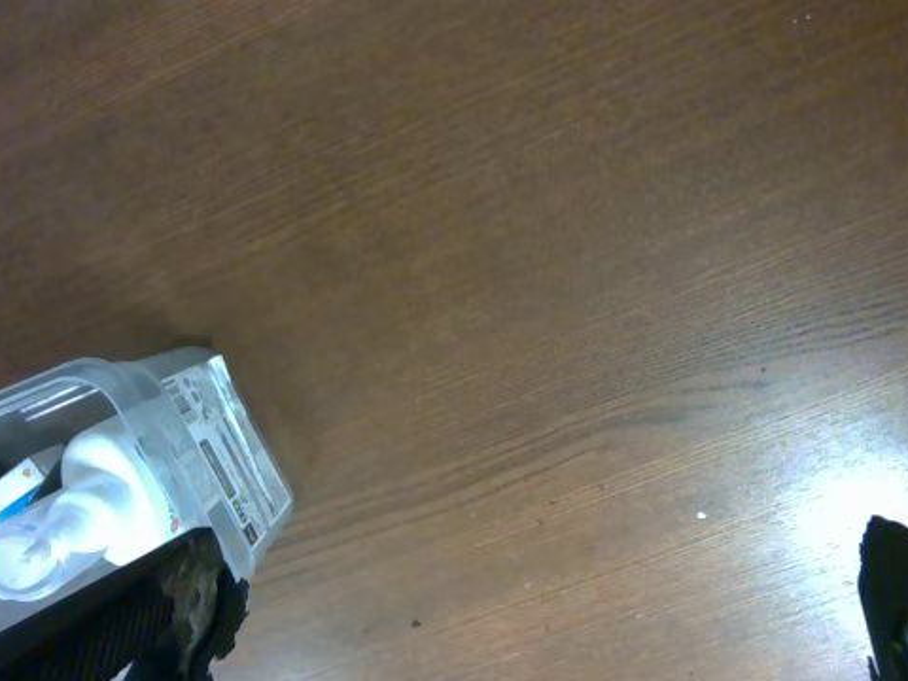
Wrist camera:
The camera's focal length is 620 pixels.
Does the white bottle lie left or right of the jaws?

left

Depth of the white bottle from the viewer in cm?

24.4

